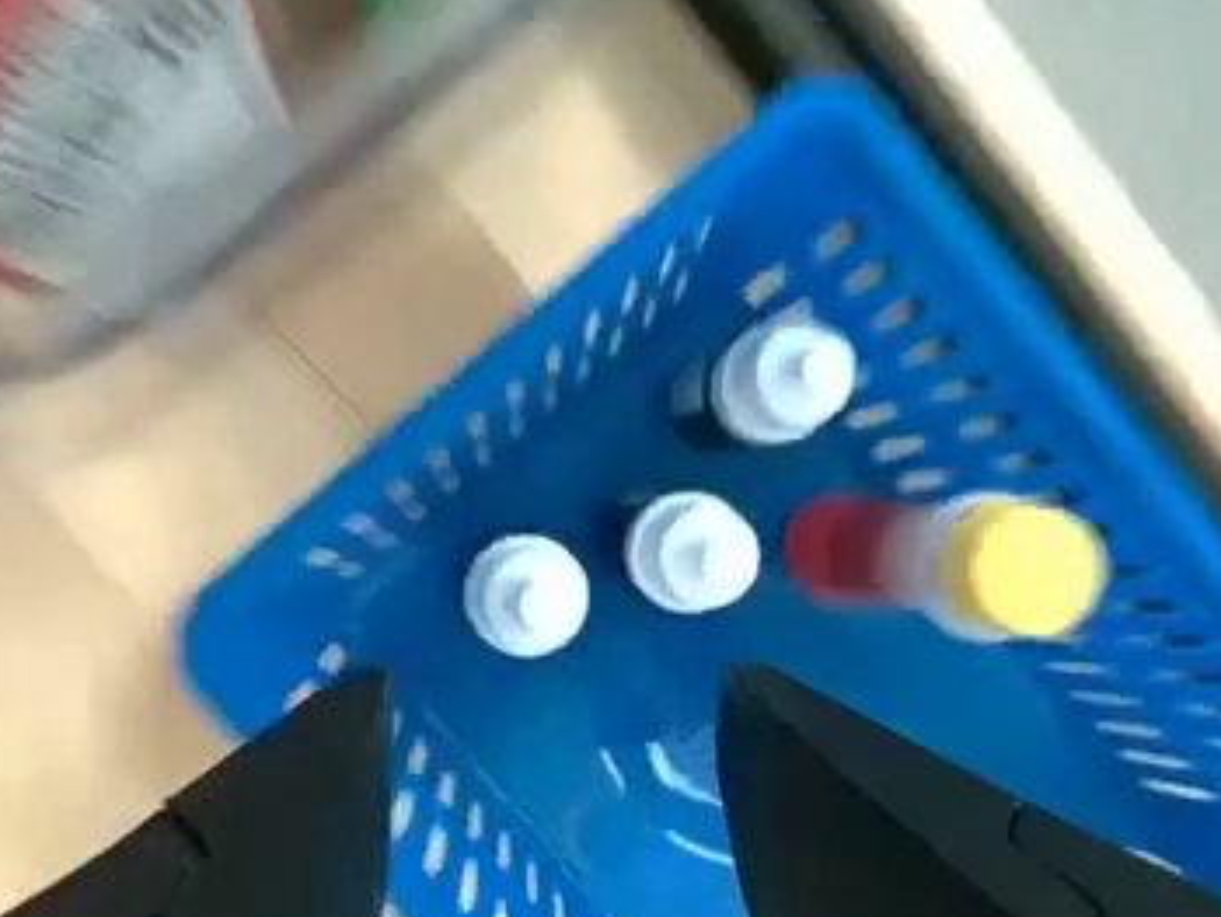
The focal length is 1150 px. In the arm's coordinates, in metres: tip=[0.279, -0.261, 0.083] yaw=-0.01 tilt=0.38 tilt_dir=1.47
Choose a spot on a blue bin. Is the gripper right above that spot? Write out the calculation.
Blue bin: pixel (514, 779)
Going straight down, the gripper lands at: (517, 653)
Gap right in the picture: about 0.000 m
Gap up in the picture: about -0.022 m
Picture right, in the arm's axes = (cos(yaw), sin(yaw)) = (cos(-0.01), sin(-0.01)) = (1.000, -0.010)
Picture up, in the arm's axes = (-sin(yaw), cos(yaw)) = (0.010, 1.000)
Move = gap right * picture right + gap up * picture up = 0.000 * (1.000, -0.010) + (-0.022) * (0.010, 1.000) = (0.000, -0.022) m
Target = tip + move = (0.279, -0.261) + (0.000, -0.022) = (0.279, -0.283) m
Length of the move = sqrt(0.000^2 + (-0.022)^2) = 0.022 m
Lined up (within 0.02 m)? 0.022 >= 0.02, so no
